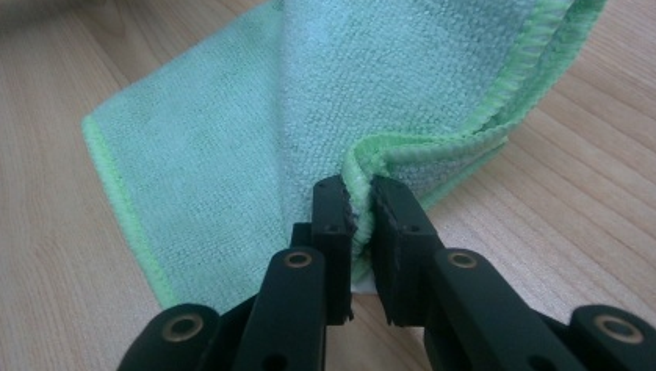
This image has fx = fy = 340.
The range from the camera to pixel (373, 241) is 8.8 centimeters.
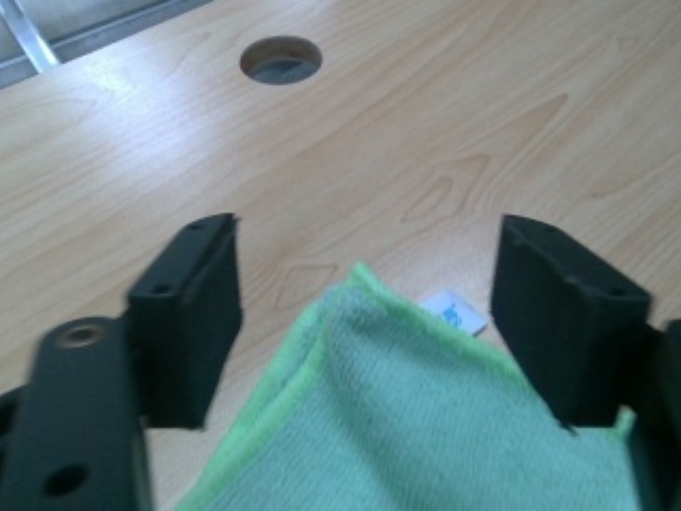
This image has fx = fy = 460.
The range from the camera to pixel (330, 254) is 19.8 centimeters.
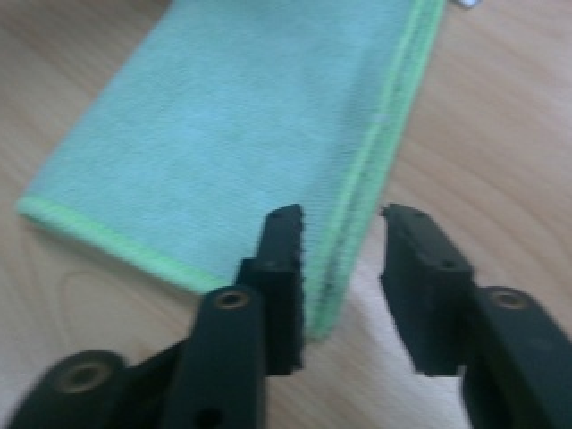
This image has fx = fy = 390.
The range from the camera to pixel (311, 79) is 18.3 centimeters.
